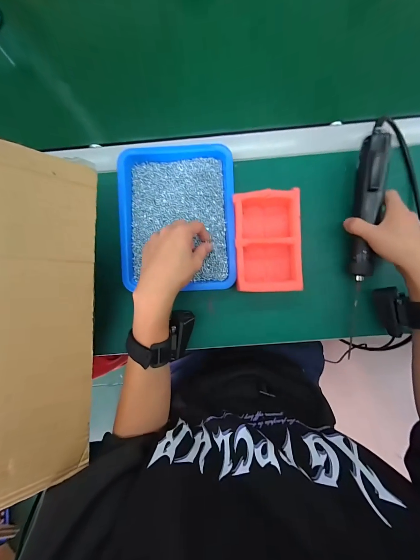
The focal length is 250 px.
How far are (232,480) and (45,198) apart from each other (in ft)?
1.187

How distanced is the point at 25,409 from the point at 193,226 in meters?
0.278

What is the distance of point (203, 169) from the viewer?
1.263 feet

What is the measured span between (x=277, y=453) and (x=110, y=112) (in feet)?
3.239

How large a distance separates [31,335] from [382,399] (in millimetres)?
770

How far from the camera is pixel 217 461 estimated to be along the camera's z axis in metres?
0.290

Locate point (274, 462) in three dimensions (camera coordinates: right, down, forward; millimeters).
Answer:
(67, 190, 256)

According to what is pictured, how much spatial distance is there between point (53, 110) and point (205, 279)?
2.046ft

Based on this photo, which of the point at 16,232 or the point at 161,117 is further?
the point at 161,117

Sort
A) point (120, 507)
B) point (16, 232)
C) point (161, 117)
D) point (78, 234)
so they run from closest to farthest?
point (120, 507) → point (16, 232) → point (78, 234) → point (161, 117)

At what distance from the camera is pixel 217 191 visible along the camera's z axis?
386 mm

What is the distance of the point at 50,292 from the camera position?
0.268m

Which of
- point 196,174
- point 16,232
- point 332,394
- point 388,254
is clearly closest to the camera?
point 16,232

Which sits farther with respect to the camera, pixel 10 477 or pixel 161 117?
pixel 161 117

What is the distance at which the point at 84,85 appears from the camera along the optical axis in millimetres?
728

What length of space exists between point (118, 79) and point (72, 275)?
31.13 inches

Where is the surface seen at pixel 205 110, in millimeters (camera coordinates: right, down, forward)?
(-15, -598, 866)

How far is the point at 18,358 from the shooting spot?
9.64 inches

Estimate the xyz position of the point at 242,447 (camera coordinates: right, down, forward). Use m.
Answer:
(0.039, 0.201, 0.294)

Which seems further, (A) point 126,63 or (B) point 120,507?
(A) point 126,63

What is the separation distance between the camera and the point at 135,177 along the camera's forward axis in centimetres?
39.0

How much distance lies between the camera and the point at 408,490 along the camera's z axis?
221 mm

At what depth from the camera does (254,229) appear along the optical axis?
1.248ft
